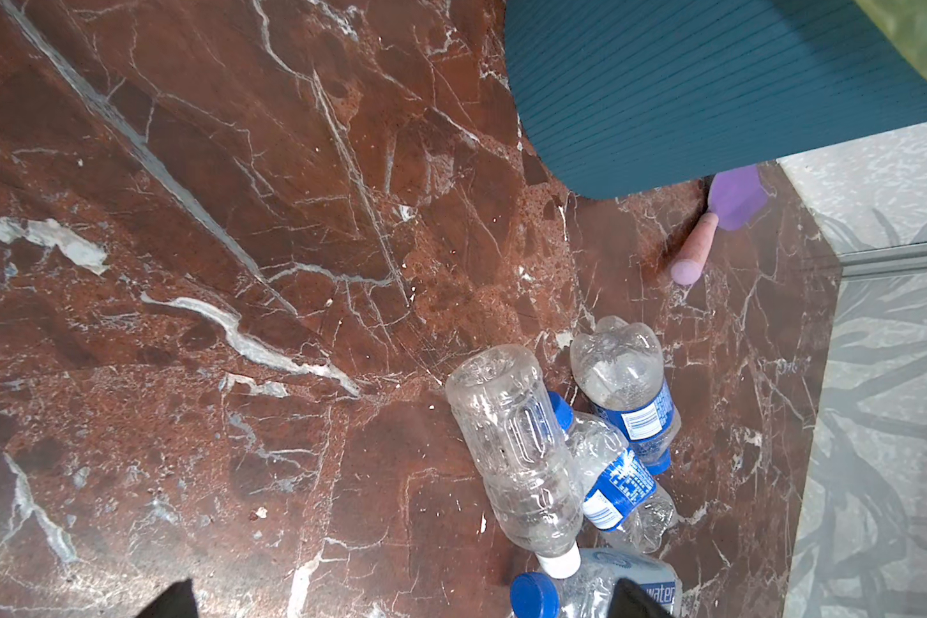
> am i left of the white cap
Yes or no?
yes
> What's the approach distance from the fingertips to the blue-labelled bottle @ (x=618, y=354) in metres? Digits only.
0.216
> Could you work out how far sideways the hand has to go to line up with the blue label @ (x=644, y=423) in metres?
right: 0.191
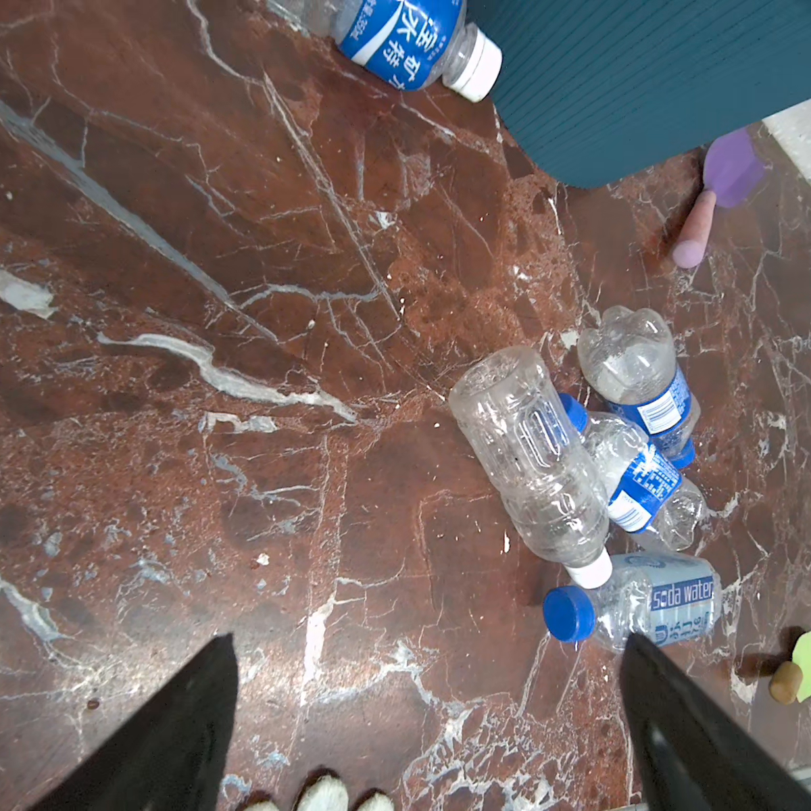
> am i left of the blue label @ (x=649, y=482)
Yes or no?
yes
> What's the approach distance from the fingertips to the blue-labelled bottle @ (x=657, y=598) in metres? Digits only.
0.166
> Could you work out how far sideways the hand has to go to line up with the white cap @ (x=478, y=77) in metres?
right: 0.034
